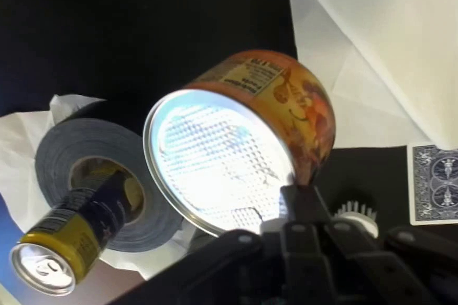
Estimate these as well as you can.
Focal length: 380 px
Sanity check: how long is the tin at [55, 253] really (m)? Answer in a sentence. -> Measured end to end, the tin at [55, 253] is approximately 0.122 m.
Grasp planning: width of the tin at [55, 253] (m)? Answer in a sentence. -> The true width of the tin at [55, 253] is 0.054 m.
